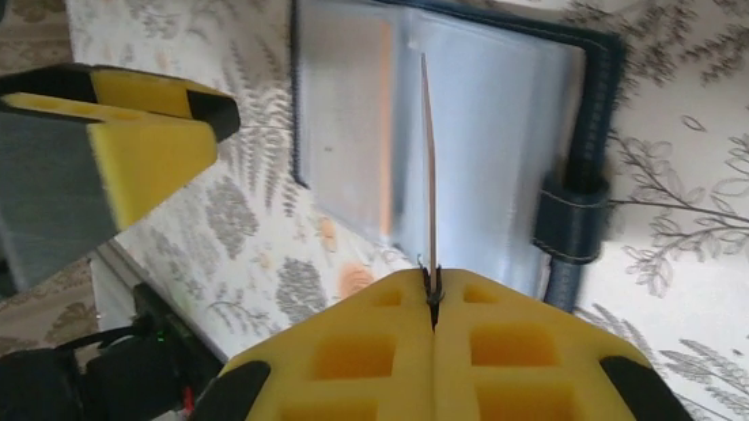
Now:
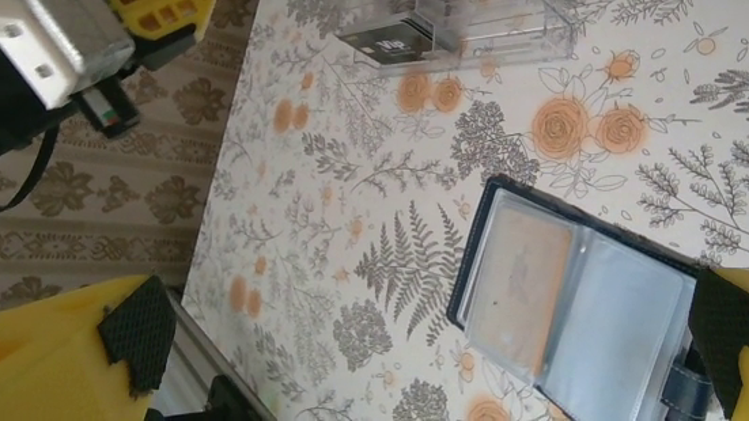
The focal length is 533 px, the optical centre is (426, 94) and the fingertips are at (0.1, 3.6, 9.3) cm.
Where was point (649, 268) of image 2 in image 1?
[497, 45]
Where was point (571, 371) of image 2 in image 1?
[429, 215]
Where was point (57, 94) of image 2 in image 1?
out of view
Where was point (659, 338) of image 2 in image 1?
[518, 150]
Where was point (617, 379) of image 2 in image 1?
[478, 221]
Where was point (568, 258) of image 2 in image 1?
[395, 63]
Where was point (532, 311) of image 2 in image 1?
[367, 150]
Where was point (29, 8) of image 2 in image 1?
out of view
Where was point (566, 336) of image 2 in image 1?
[413, 172]
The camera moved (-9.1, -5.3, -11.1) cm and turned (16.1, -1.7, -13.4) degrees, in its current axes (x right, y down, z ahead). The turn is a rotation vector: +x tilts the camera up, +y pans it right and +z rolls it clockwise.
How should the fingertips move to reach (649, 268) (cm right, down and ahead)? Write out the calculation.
In image 1: (497, 45)
Lens distortion: small
With the camera's turn undone = (497, 45) rotated by (-16.1, 1.7, 13.4) degrees = (506, 215)
Disparity in x = 506 - 649 = -143 px
Pixels from centre = 506 - 426 = 80 px
Depth = (focal length · move right - pixels from centre · move ahead) / disparity = (533 · (-9.1) - 80 · (-11.1)) / (-143) = (-4850.3 - (-888)) / (-143) = -3962.3 / (-143) = 27.7 cm
Right of the camera = (x - centre x) · depth / focal length = (649 - 426) · 27.7 / 533 = 11.6 cm
Down from the camera = (y - centre y) · depth / focal length = (268 - 94) · 27.7 / 533 = 9.0 cm
From the fingertips = (right, down, depth) - fingertips = (11.6, 9.0, 27.7) - (0.1, 3.6, 9.3) = (11.5, 5.4, 18.4) cm
Is that point where the fingertips would close? no
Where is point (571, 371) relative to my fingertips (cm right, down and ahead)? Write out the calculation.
In image 1: (429, 215)
Lens distortion: small
With the camera's turn undone = (429, 215) rotated by (-16.1, 1.7, 13.4) degrees = (396, 386)
Disparity in x = 396 - 571 = -175 px
Pixels from centre = 396 - 426 = -30 px
Depth = (focal length · move right - pixels from centre · move ahead) / disparity = (533 · (-9.1) - (-30) · (-11.1)) / (-175) = (-4850.3 - 333) / (-175) = -5183.3 / (-175) = 29.6 cm
Right of the camera ≈ 8.1 cm
Down from the camera ≈ 15.6 cm
From the fingertips = (right, down, depth) - fingertips = (8.1, 15.6, 29.6) - (0.1, 3.6, 9.3) = (8.0, 12.0, 20.3) cm
Is that point where the fingertips would close? no
